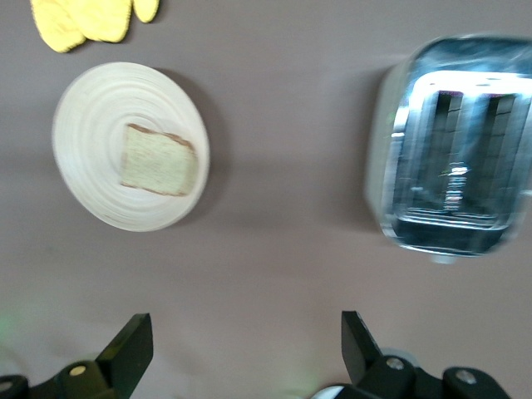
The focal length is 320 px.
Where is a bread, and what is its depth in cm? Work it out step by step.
Position in the image: (159, 160)
Edge pixels: (151, 191), (166, 134)
Size in the image = √((166 - 151)² + (191 - 134)²) = 59 px
True size ≈ 10.8 cm
Distance = focal length × true size / size in the image = 320 × 10.8 / 59 = 58.6 cm
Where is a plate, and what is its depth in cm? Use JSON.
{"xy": [100, 117], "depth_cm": 59.1}
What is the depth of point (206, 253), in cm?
65.1
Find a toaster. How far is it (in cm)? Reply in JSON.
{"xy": [455, 150], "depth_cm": 36.5}
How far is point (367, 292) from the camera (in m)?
0.61
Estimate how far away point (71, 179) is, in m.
0.61
